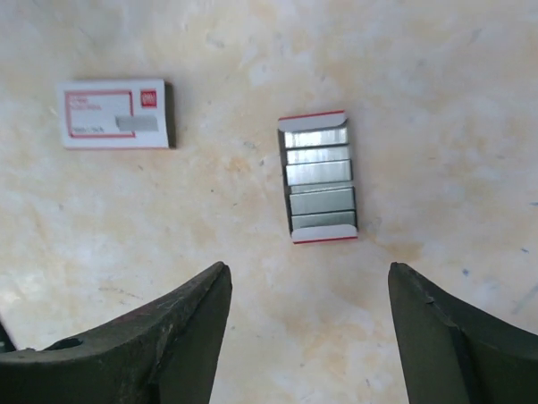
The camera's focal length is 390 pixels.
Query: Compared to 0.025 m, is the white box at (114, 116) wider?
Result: Yes
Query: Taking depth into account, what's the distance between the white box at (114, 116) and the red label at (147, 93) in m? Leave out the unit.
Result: 0.025
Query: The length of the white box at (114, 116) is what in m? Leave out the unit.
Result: 0.070
